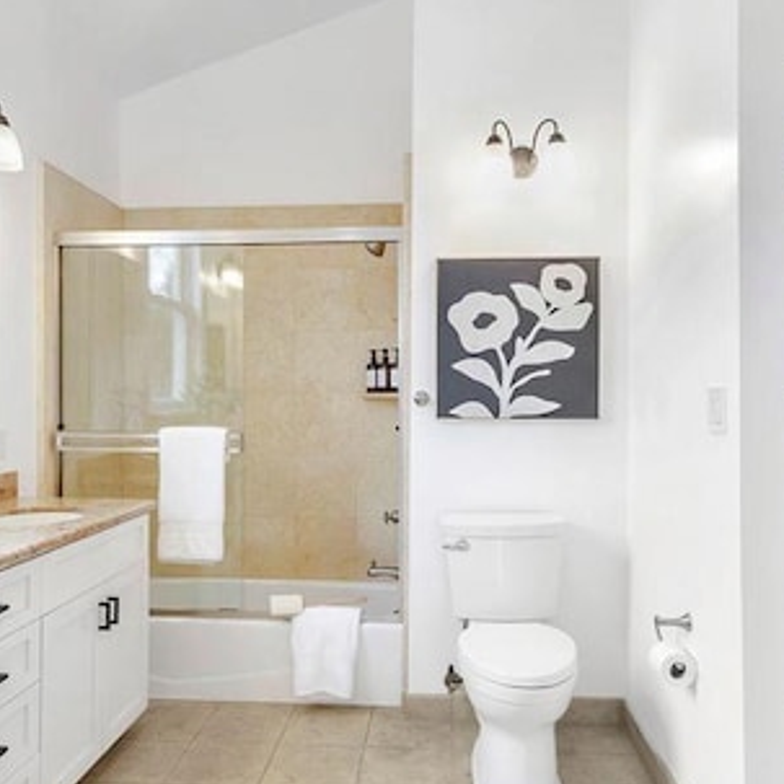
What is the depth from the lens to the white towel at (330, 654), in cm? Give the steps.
Edges: (325, 605), (325, 702)
Real span parallel to the image plane ~ 36.6 cm
Apparent span = 702 - 605 = 97 px
Focal length ~ 680 px
Depth = focal length * real span / apparent span = 680 * 36.6 / 97 = 256.6 cm
